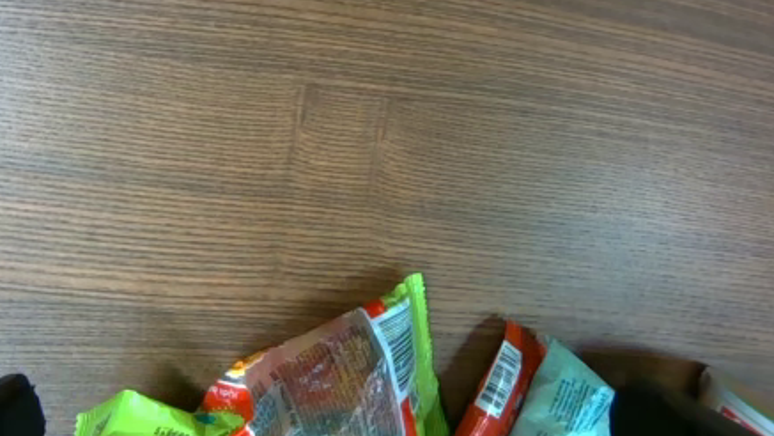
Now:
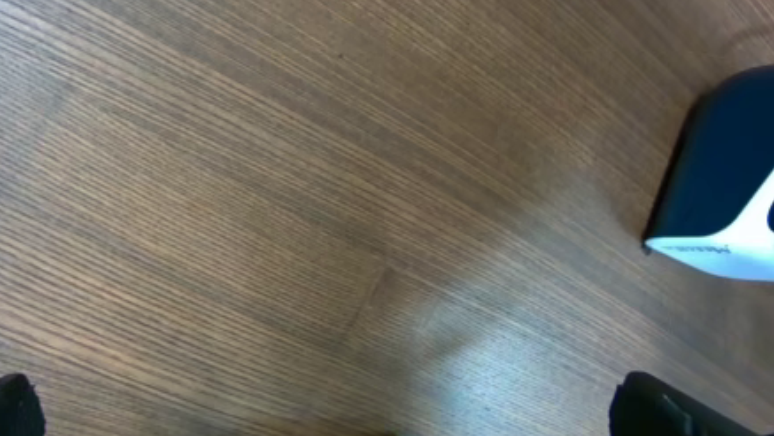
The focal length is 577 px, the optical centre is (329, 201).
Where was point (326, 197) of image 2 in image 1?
[198, 26]
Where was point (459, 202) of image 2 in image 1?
out of view
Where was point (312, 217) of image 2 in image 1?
[191, 54]
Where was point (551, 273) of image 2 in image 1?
[536, 24]
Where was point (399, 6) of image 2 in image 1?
out of view
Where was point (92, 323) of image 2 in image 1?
out of view
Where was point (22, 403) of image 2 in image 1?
on the gripper
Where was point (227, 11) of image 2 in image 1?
out of view
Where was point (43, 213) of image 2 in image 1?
out of view
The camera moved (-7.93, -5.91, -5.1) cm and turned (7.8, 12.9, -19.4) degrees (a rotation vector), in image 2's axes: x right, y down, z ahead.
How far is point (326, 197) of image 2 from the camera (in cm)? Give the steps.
Match in image 1: (198, 26)
Lens distortion: small
Without the rotation = (198, 26) rotated by (-7.8, -12.9, 19.4) degrees = (119, 43)
Disparity in x = 119 - 326 = -207 px
Pixels from centre = 119 - 329 = -210 px
Depth = (focal length * move right - pixels from centre * move ahead) / disparity = (577 * (-7.93) - (-210) * (-5.1)) / (-207) = (-4575.61 - 1071) / (-207) = -5646.61 / (-207) = 27.3 cm
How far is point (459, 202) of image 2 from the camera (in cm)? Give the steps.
Match in image 1: out of view, so can't triangulate
Depth by eye: about 30.0 cm
